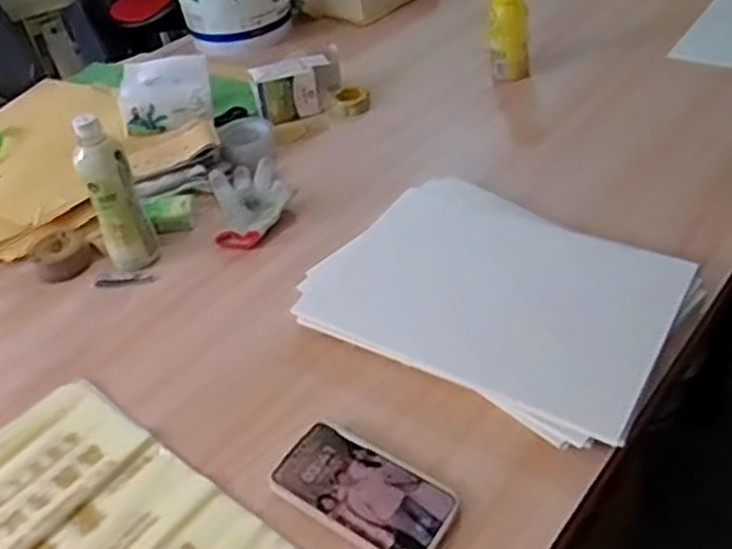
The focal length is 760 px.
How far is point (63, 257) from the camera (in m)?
1.010
